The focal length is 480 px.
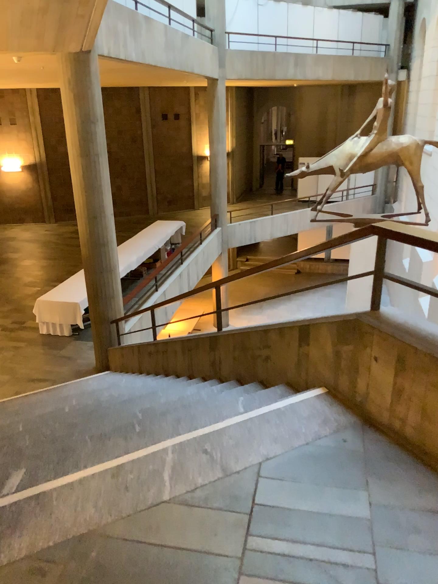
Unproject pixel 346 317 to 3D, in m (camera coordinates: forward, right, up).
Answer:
(2.46, 0.66, -0.16)

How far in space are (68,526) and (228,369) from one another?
2.07m

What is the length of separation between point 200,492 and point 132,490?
0.29m

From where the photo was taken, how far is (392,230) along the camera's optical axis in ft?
7.21

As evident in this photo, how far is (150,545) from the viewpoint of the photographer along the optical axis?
174cm

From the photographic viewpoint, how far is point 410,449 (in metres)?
2.18

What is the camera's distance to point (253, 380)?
11.4 feet

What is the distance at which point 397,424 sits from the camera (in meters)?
2.26

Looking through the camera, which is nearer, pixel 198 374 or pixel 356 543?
pixel 356 543

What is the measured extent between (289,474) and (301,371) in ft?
2.98

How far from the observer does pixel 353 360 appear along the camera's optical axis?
246 cm

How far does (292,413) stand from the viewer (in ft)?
8.18

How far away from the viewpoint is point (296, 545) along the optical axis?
1.73 meters

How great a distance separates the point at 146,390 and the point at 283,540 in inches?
97.0

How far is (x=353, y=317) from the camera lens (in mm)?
2410

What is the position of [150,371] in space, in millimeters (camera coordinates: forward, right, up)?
(4883, -685, -876)

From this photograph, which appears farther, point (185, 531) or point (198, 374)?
point (198, 374)

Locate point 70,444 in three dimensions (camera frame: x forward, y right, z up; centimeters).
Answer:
(282, -86, -93)

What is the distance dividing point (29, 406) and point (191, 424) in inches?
105

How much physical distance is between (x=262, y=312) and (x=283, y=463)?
1.43m
